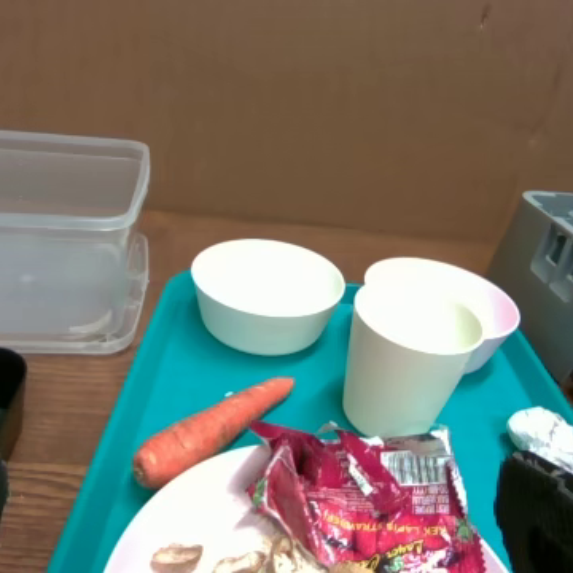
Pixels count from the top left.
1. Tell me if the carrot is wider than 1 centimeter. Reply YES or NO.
YES.
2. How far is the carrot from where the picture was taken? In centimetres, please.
Approx. 27.1 centimeters.
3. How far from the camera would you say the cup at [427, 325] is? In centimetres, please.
Approx. 33.3 centimeters.
